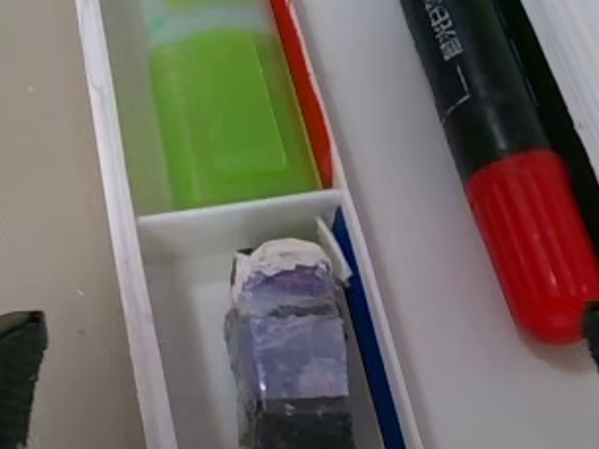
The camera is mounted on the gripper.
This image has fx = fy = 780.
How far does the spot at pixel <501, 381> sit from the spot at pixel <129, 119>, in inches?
3.2 in

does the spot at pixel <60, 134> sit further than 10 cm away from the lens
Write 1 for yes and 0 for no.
1

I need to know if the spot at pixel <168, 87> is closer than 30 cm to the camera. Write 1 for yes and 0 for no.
1

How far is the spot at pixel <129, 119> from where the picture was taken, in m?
0.143 m

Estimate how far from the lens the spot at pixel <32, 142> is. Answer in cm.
14.9 cm

